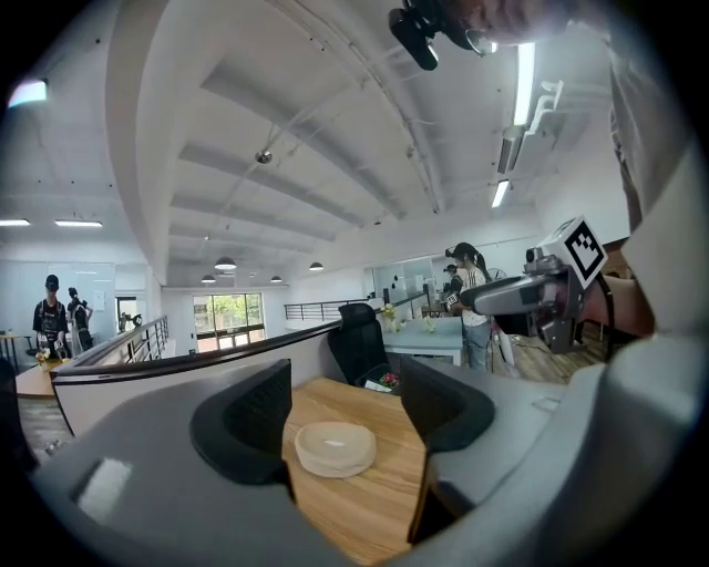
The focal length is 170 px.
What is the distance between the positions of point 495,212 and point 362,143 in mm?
4308

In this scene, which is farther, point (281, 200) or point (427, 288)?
point (427, 288)

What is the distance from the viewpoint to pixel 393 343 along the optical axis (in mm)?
1382

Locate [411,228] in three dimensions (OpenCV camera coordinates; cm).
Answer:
(204.9, -171.3, 524.0)

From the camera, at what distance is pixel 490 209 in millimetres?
3870

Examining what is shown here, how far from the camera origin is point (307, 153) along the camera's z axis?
2563mm

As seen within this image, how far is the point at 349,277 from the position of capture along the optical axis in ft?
20.701

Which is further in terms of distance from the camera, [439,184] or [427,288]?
[427,288]

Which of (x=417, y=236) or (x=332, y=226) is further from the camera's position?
(x=332, y=226)

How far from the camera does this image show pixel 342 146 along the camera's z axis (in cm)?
242.1

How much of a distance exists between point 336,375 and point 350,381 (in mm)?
142

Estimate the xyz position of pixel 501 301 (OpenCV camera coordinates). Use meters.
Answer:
(0.171, 0.025, 0.150)

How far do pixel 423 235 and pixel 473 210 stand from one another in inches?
68.00

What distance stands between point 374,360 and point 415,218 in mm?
5183

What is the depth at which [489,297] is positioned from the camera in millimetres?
160

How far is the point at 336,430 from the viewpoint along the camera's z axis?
1.329ft

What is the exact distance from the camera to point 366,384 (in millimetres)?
977

